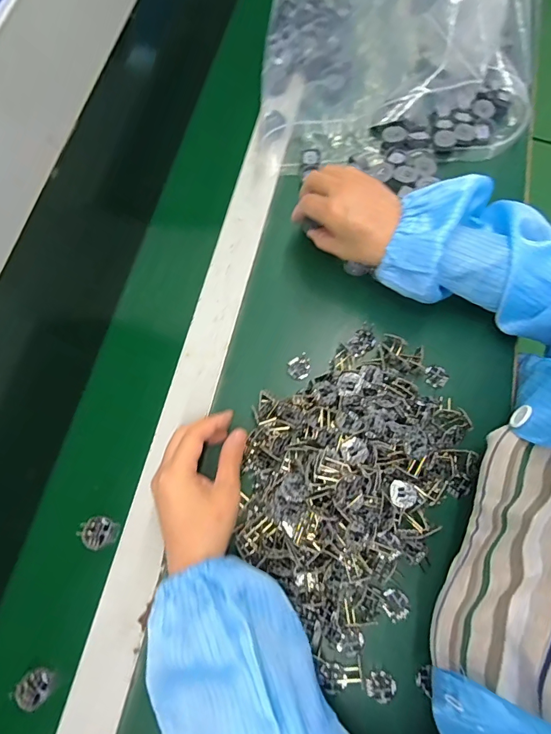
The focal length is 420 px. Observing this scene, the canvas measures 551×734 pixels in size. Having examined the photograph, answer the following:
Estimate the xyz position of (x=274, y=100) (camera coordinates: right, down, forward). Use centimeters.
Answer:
(-0.1, -34.0, 53.7)

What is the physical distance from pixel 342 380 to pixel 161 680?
276 mm

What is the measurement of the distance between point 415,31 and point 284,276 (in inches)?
16.17

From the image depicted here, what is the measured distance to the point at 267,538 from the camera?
38.1 centimetres

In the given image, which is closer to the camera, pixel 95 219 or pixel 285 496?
pixel 285 496

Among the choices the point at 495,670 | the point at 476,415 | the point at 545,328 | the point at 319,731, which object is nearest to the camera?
the point at 495,670

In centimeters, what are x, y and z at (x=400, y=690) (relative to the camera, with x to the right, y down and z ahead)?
(10.3, 26.6, 34.7)

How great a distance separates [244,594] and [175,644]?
5.6 cm

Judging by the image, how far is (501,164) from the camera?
0.51 meters

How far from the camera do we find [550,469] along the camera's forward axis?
0.29 m

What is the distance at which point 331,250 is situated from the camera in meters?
0.44

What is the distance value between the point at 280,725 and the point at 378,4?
0.82 meters

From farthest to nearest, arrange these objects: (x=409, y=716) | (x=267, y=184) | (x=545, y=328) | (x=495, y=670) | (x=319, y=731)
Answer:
(x=267, y=184), (x=545, y=328), (x=409, y=716), (x=319, y=731), (x=495, y=670)

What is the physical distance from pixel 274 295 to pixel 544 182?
1.28 metres

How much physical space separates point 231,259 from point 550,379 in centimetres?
34.0

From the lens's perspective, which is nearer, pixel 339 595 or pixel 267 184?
pixel 339 595

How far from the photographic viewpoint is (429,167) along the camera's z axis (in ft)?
1.67

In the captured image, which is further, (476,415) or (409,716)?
(476,415)

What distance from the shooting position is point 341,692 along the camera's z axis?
34.9 centimetres

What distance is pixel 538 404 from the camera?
326 mm

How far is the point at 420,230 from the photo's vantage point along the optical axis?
0.37 meters

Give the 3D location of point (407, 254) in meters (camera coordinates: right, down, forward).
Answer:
(0.118, -0.101, 0.378)

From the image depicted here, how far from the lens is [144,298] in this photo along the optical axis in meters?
0.52
